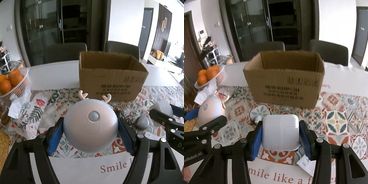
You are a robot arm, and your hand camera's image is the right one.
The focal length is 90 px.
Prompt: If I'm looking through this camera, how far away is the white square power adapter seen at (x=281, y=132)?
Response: About 9.4 centimeters.

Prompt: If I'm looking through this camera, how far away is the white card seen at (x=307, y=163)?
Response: About 16.9 centimeters.

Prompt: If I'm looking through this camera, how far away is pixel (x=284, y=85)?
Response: About 25.8 centimeters.

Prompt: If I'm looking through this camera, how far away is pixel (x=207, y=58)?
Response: About 148.2 centimeters.

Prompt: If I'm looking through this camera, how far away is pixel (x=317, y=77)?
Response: About 21.0 centimeters.

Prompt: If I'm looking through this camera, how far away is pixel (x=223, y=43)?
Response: About 143.0 centimeters.

